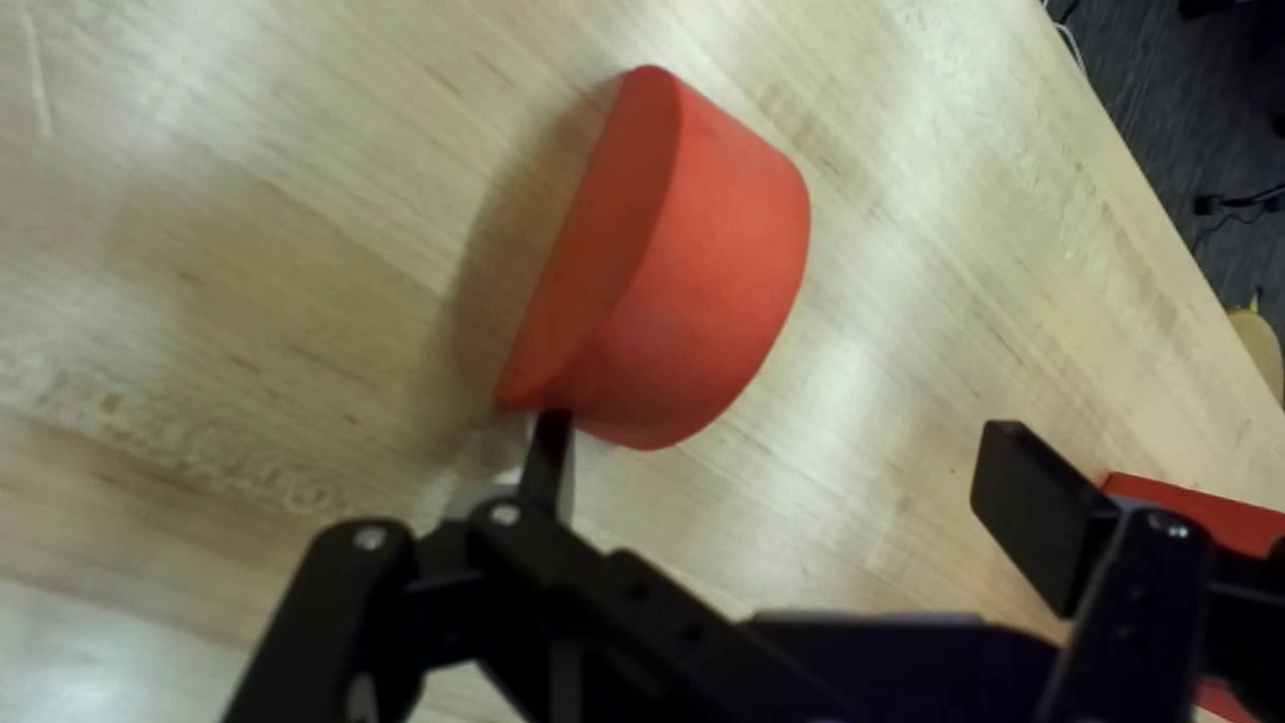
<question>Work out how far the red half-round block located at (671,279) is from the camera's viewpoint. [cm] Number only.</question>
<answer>13.6</answer>
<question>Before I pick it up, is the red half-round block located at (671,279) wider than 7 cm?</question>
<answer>no</answer>
